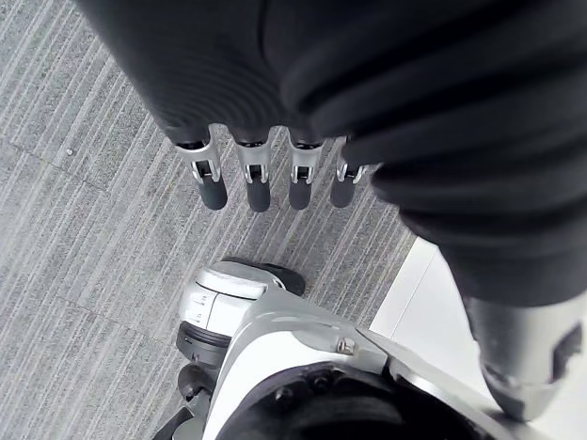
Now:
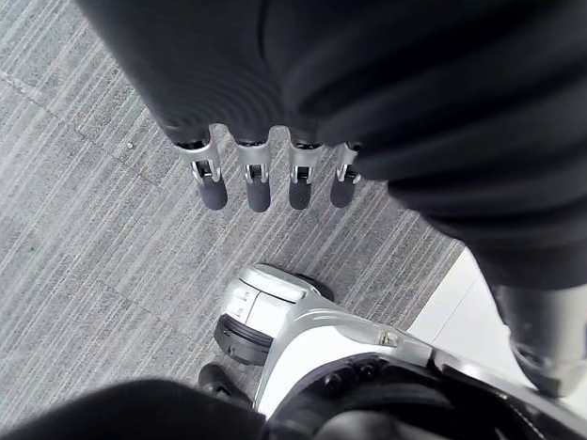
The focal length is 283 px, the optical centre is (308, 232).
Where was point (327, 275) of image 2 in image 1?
[296, 261]
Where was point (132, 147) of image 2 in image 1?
[72, 153]
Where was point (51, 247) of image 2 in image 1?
[3, 269]
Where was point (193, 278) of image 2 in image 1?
[158, 282]
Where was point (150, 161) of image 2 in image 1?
[94, 165]
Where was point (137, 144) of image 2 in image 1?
[78, 149]
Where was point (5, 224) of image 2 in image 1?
out of view
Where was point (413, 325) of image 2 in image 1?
[386, 299]
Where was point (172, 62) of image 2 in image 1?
on the gripper
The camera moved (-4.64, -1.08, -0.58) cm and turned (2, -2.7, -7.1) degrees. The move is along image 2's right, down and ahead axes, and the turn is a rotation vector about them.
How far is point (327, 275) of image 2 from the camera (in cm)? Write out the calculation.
Same point in image 1: (296, 261)
Lens distortion: small
With the camera's turn undone = (296, 261) rotated by (-2, 2.7, 7.1) degrees = (305, 270)
Shift in x = 305 - 327 = -22 px
Pixels from centre = 305 - 308 = -3 px
Depth = (focal length * move right - pixels from centre * move ahead) / shift = (283 * (-4.64) - (-3) * (-0.58)) / (-22) = (-1313.12 - 1.74) / (-22) = -1314.86 / (-22) = 59.8 cm
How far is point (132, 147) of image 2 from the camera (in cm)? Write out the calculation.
Same point in image 1: (72, 153)
Lens distortion: small
With the camera's turn undone = (72, 153) rotated by (-2, 2.7, 7.1) degrees = (106, 140)
Shift in x = 106 - 132 = -26 px
Pixels from centre = 106 - 308 = -202 px
Depth = (focal length * move right - pixels from centre * move ahead) / shift = (283 * (-4.64) - (-202) * (-0.58)) / (-26) = (-1313.12 - 117.16) / (-26) = -1430.28 / (-26) = 55.0 cm
